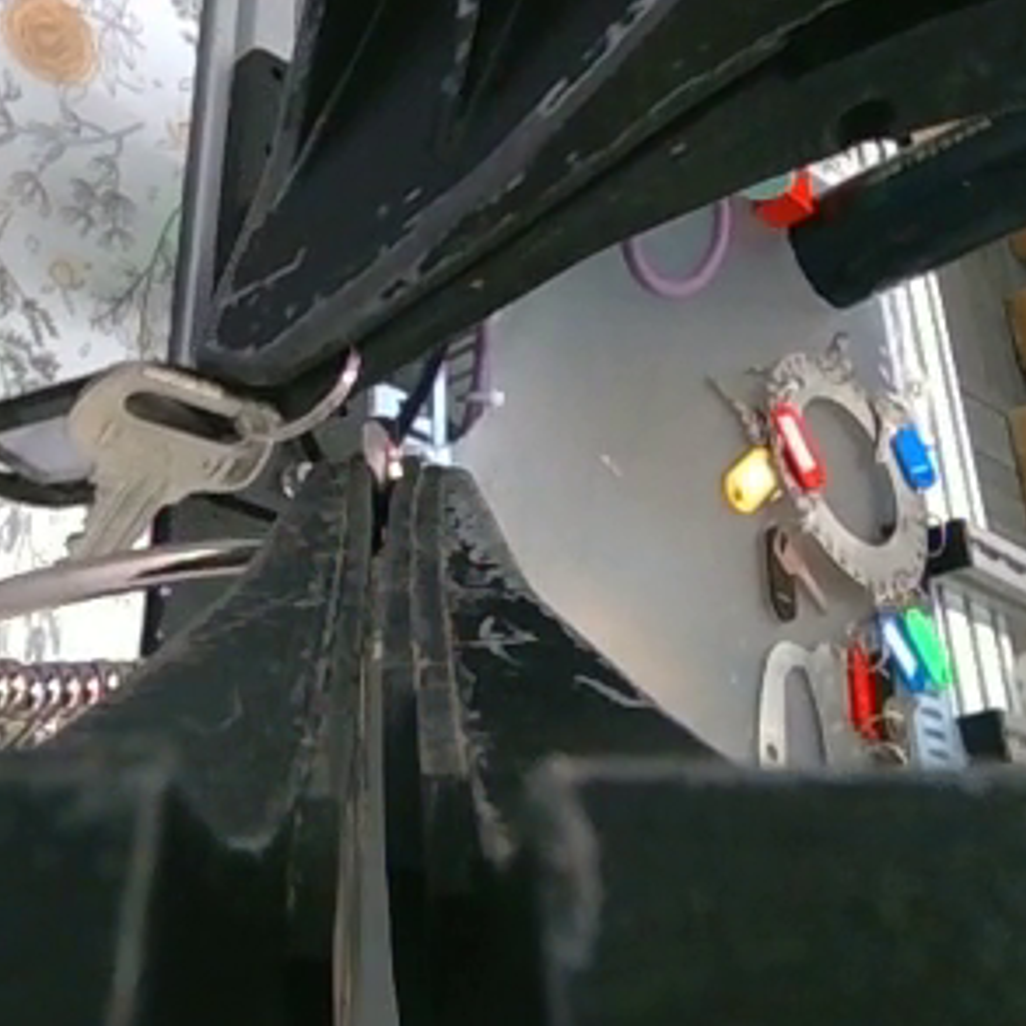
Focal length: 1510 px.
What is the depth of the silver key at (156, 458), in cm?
17.8
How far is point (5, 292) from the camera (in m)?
0.496
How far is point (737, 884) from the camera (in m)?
0.032
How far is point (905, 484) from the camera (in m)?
0.853
